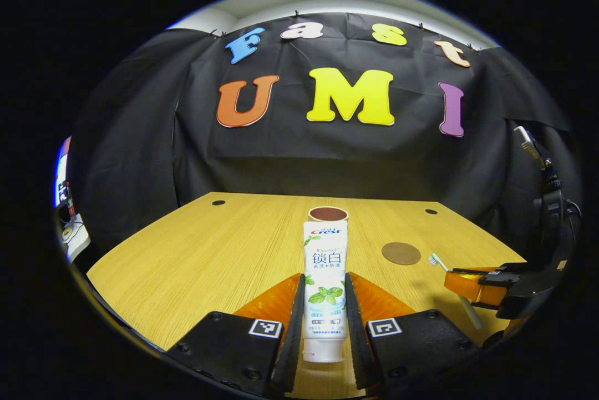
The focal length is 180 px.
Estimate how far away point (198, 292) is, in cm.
19.4
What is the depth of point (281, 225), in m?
0.443
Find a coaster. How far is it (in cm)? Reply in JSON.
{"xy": [400, 253], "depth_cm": 33.7}
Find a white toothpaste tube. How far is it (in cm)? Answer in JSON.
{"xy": [324, 278], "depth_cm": 12.4}
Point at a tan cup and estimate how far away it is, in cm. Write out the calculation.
Position in the image: (328, 214)
Opposite edges: (308, 213), (347, 213)
Size in pixels = 347 - 308 = 39 px
Physical size ≈ 7.1 cm
Distance from the camera = focal length × physical size / size in pixels = 180 × 7.1 / 39 = 32.8 cm
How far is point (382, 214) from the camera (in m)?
0.530
